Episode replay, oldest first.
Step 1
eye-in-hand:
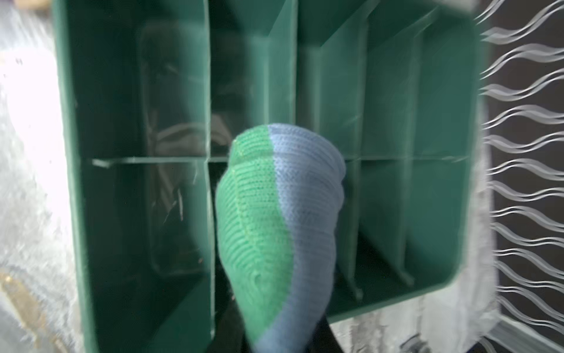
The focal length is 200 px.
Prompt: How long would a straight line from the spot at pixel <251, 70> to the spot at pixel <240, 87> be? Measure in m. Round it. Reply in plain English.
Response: I'd say 0.02m.

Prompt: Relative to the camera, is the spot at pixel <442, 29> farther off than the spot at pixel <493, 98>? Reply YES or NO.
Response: NO

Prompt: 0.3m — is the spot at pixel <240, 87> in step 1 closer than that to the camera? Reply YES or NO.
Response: YES

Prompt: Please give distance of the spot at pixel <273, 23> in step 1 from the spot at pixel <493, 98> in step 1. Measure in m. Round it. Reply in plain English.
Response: It's about 0.41m.

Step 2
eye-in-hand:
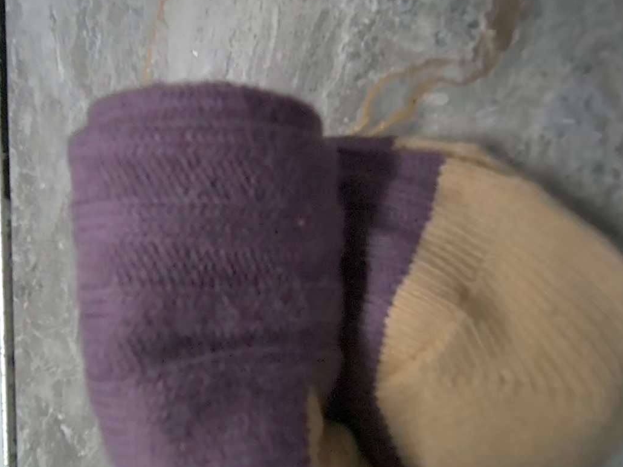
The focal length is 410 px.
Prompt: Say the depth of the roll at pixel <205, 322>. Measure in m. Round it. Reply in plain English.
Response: That's 0.06m.

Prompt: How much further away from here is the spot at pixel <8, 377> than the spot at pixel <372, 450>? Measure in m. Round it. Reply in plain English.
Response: by 0.06m

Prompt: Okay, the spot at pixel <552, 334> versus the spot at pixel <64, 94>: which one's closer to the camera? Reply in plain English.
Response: Looks like the spot at pixel <552, 334>.

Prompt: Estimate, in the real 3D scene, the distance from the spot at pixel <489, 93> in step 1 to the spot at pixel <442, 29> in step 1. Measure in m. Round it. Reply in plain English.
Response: Looks like 0.29m.

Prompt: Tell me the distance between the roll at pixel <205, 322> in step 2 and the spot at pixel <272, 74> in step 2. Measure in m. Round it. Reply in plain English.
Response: approx 0.07m

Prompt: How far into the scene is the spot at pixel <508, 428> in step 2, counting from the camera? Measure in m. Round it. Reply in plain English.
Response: 0.07m.

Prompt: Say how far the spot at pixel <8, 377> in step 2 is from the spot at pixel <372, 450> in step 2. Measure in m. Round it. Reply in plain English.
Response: About 0.14m, straight-line.

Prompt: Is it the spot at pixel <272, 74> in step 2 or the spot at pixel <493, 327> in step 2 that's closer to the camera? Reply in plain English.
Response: The spot at pixel <493, 327> in step 2 is in front.

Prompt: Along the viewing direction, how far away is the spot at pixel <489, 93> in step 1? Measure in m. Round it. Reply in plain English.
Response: I'd say 0.33m.

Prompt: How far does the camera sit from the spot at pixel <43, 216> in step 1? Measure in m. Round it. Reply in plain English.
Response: Maybe 0.16m.

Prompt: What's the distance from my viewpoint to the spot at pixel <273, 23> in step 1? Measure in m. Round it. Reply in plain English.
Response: Maybe 0.17m.

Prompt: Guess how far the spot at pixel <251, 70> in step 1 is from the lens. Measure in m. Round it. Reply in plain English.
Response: Roughly 0.19m from the viewpoint.

